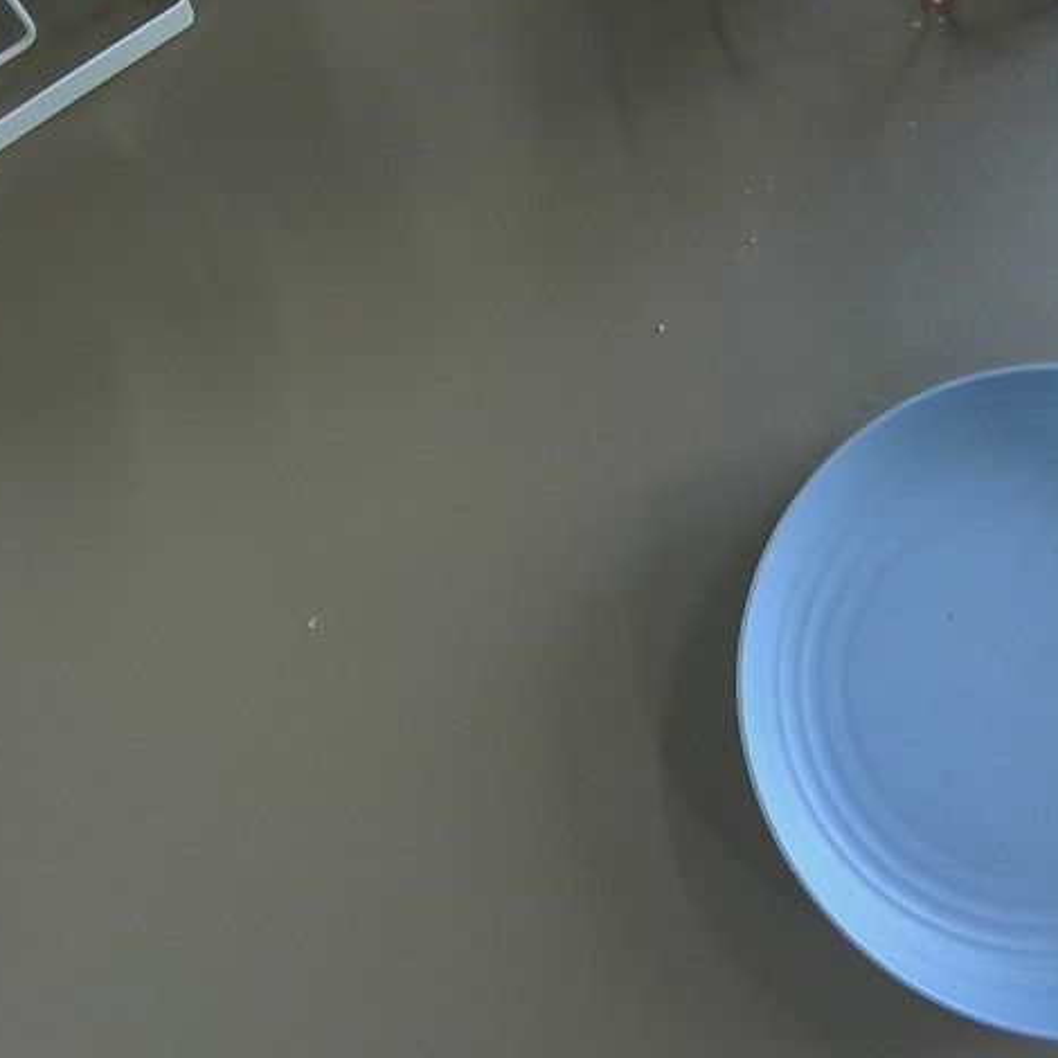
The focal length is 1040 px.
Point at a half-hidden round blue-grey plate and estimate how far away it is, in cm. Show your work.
Location: (930, 640)
Edge pixels: (928, 392), (928, 996)
Apparent size = 996 − 392 = 604 px
Real size ≈ 20.3 cm
Distance from the camera = focal length × real size ÷ apparent size = 1040 × 20.3 ÷ 604 = 35.0 cm
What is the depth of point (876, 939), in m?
0.35
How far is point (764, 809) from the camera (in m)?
0.35
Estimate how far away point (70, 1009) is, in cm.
37.8
